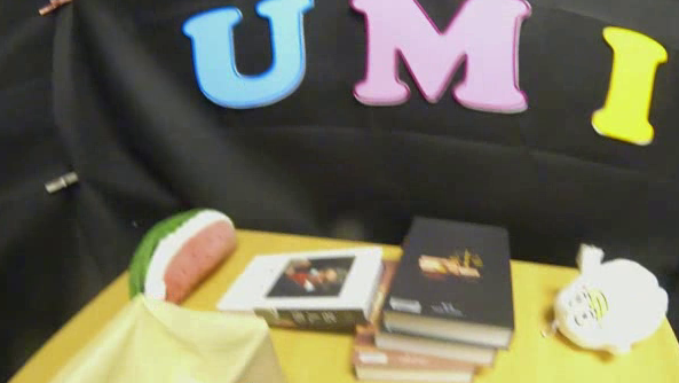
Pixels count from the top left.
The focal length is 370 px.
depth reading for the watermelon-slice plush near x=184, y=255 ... 64.8 cm.
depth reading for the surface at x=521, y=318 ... 52.9 cm.
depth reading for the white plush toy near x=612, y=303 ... 41.7 cm.
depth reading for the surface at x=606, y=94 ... 63.4 cm.
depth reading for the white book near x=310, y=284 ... 57.1 cm.
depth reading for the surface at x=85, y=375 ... 29.5 cm.
